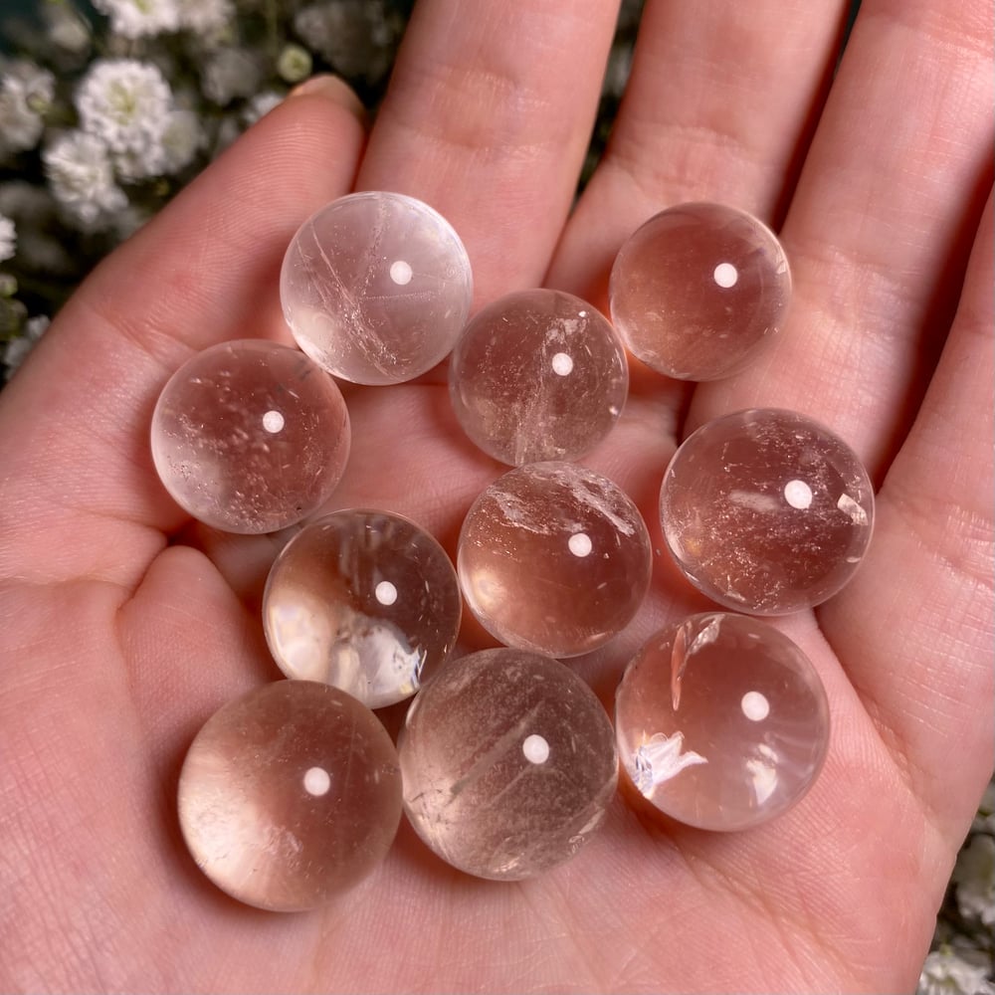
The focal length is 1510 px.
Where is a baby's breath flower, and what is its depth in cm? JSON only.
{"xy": [124, 104], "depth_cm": 14.2}
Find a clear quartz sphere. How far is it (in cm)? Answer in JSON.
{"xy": [506, 764], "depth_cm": 11.8}
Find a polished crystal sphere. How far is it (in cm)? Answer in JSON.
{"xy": [291, 796], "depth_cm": 11.5}
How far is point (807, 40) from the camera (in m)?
0.140
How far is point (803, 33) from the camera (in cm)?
13.9
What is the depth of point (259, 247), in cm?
13.5
